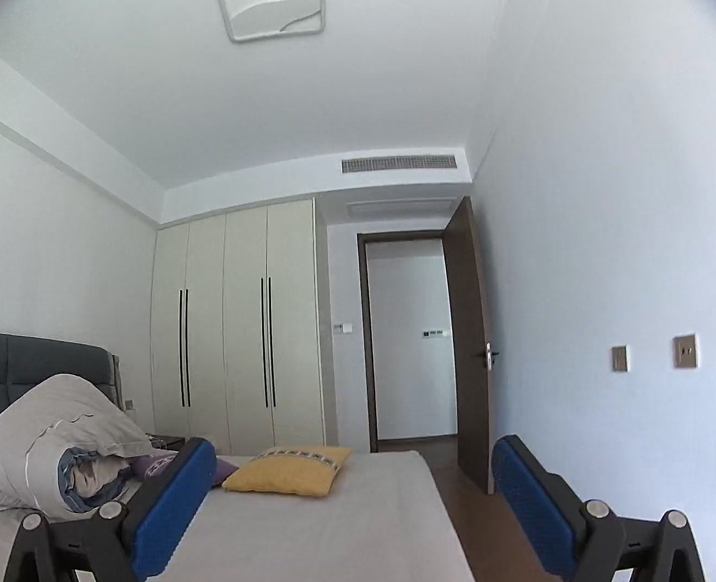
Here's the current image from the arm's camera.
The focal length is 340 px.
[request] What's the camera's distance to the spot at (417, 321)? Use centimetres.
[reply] around 380.9 cm
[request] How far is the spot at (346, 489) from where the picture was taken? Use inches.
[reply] around 42.2 in
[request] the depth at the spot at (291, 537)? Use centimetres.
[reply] around 69.5 cm
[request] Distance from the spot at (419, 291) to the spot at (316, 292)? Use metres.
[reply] around 1.657 m
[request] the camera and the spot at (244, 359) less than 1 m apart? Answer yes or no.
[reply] no
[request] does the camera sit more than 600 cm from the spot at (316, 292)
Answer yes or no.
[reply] no
